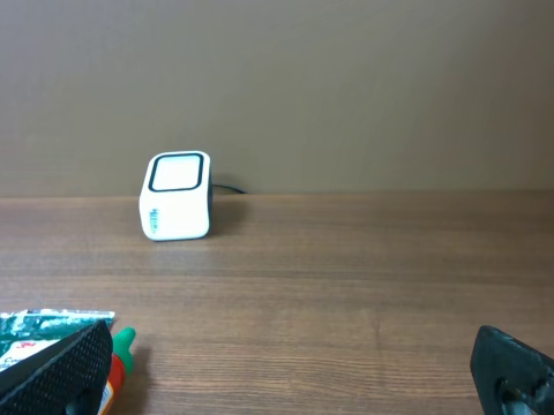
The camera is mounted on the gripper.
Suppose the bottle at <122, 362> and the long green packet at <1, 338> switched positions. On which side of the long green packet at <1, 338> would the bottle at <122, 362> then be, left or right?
left
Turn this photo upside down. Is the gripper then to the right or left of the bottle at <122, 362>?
left
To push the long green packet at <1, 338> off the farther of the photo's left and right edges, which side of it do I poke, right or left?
left
